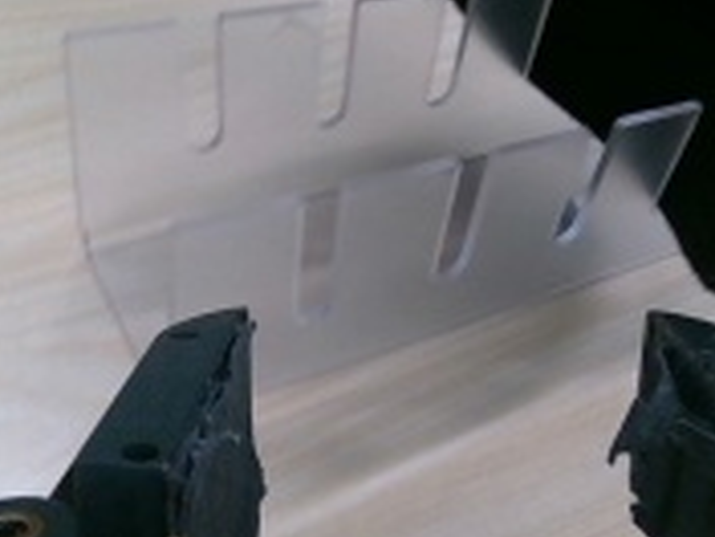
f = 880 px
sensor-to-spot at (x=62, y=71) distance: 313 millimetres
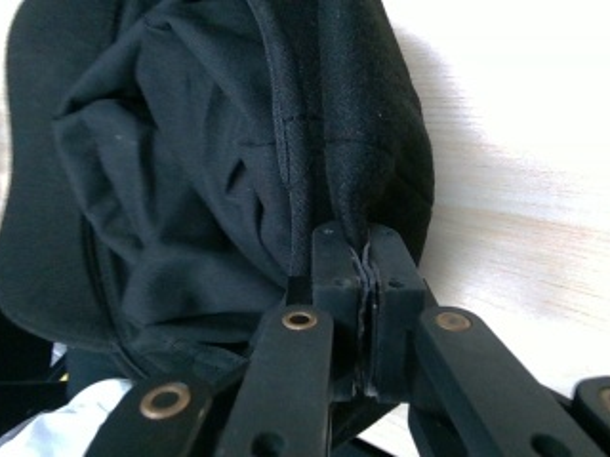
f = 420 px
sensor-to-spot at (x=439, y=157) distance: 168 millimetres
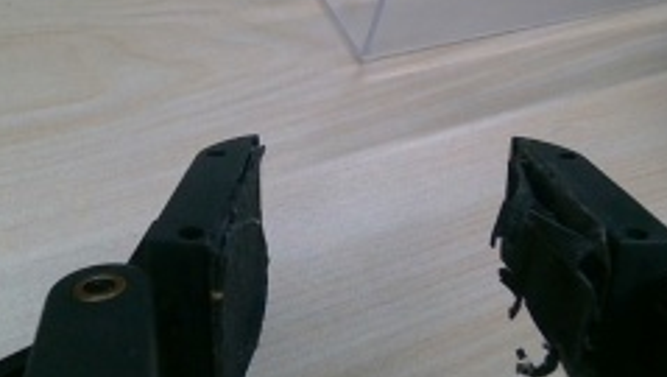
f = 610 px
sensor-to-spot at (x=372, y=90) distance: 200 millimetres
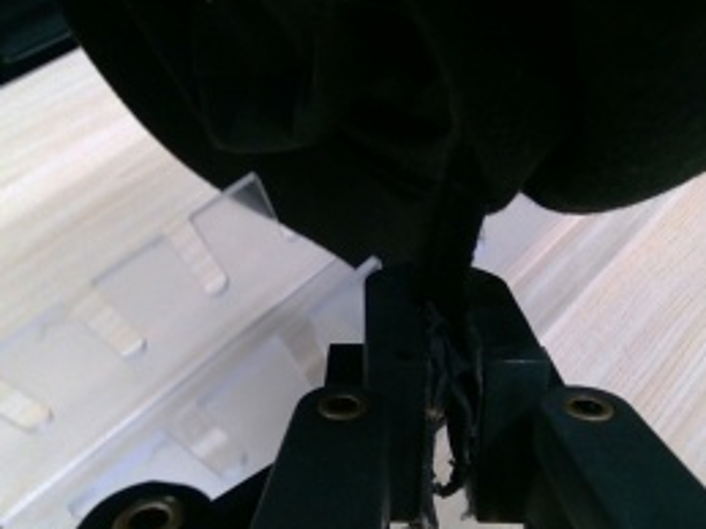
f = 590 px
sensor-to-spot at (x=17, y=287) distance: 306 millimetres
